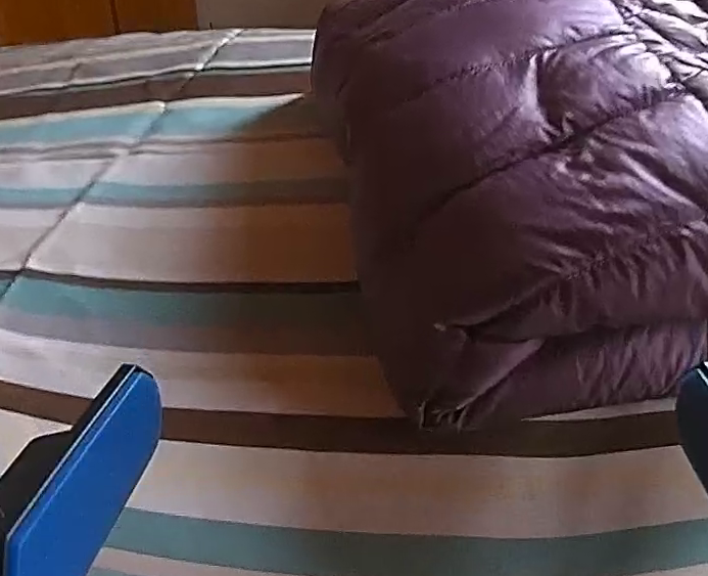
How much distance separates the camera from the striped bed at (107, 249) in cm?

I'd say 34.5 centimetres.

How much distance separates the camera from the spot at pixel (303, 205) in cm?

I'd say 36.4 centimetres.

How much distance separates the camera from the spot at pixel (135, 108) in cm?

I'd say 49.3 centimetres.

